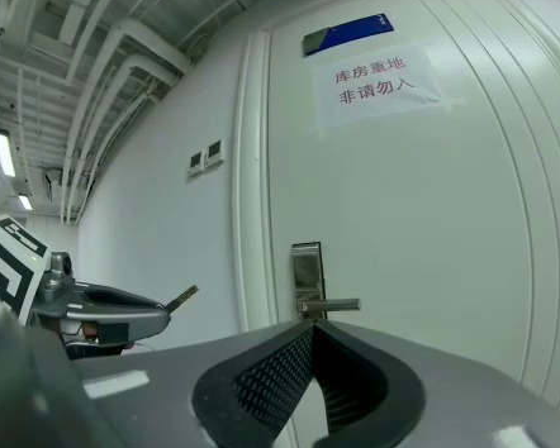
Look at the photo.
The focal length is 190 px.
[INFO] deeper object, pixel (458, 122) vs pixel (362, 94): Pixel (362, 94)
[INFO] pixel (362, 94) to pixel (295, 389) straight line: 21.1 inches
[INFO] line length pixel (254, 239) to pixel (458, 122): 21.4 inches
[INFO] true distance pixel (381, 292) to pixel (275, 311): 10.2 inches
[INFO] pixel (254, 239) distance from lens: 19.4 inches
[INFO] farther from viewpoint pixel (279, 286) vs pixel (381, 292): Pixel (279, 286)
